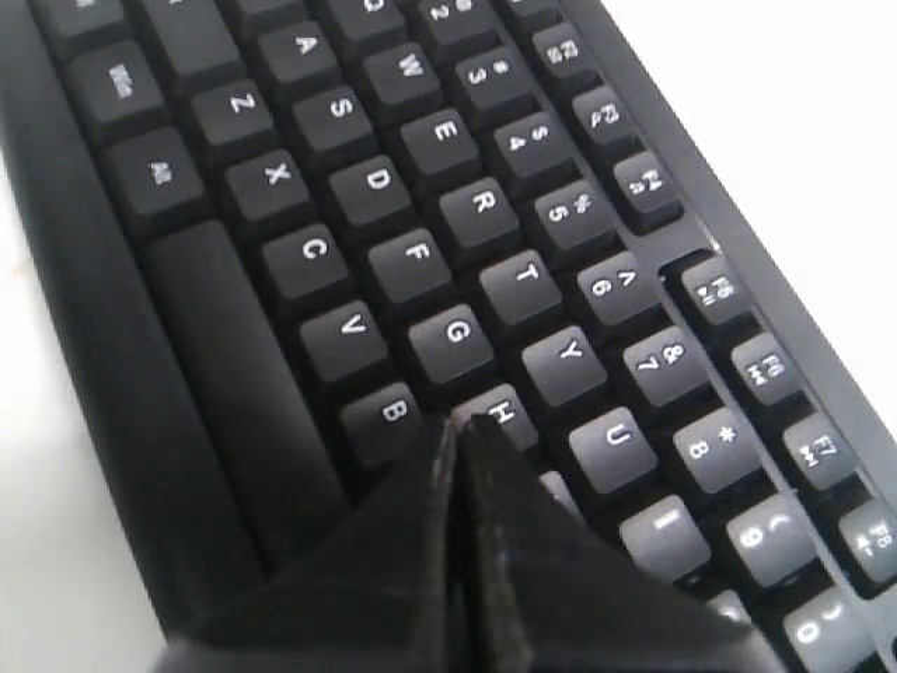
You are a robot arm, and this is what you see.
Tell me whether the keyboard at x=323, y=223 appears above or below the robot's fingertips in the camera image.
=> Above.
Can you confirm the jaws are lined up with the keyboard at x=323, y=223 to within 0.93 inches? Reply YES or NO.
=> NO.
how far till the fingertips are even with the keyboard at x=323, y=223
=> 1.7 inches.
